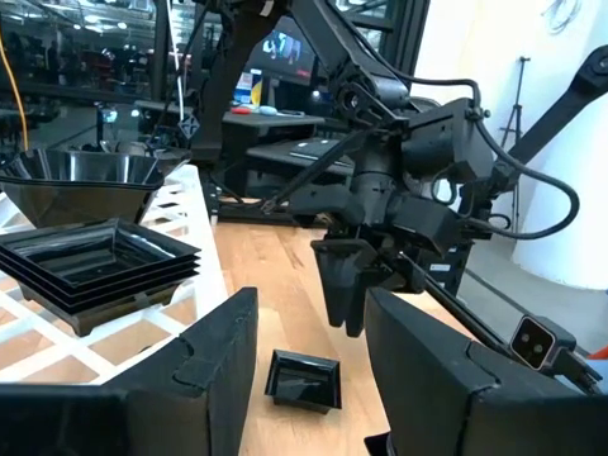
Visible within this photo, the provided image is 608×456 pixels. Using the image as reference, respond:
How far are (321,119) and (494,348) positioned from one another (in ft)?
3.987

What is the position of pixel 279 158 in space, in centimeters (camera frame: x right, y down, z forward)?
(-7.2, -19.4, 115.8)

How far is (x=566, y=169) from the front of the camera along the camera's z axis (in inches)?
107.14

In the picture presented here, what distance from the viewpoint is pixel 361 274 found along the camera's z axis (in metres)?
0.409

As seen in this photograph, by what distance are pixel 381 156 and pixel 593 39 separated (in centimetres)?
306.5

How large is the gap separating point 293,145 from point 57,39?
9.827ft

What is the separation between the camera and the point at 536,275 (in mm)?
2954

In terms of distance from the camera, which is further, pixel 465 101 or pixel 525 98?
pixel 525 98

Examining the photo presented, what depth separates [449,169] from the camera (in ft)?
1.262

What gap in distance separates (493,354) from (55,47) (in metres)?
4.056

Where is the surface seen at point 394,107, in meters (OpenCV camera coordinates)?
(0.093, -0.125, 0.432)

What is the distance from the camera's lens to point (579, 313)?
247.7 centimetres

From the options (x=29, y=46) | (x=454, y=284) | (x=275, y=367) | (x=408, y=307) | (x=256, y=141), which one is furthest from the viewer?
(x=29, y=46)

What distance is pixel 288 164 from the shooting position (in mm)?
1147

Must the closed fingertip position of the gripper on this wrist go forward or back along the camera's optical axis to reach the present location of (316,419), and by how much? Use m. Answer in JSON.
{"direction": "forward", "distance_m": 0.215}

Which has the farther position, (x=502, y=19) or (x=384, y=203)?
(x=502, y=19)

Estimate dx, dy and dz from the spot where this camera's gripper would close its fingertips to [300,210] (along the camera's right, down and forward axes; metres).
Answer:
(-0.006, -0.035, 0.246)

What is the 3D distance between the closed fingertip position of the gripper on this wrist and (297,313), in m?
0.380

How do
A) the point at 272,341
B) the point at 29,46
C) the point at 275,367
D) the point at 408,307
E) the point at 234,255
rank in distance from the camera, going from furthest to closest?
the point at 29,46
the point at 234,255
the point at 272,341
the point at 275,367
the point at 408,307

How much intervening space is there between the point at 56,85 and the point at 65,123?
1.020 ft

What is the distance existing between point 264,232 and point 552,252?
9.023 ft

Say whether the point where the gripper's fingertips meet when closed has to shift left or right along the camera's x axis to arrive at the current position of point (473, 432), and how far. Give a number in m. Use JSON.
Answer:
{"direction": "right", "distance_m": 0.022}

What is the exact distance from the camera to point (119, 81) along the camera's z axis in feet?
11.147

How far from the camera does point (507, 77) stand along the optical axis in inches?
130.35

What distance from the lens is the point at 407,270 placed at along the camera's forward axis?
1.393 feet

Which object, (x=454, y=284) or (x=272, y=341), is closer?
(x=272, y=341)

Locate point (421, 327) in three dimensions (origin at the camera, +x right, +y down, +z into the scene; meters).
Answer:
(0.023, 0.019, 0.082)
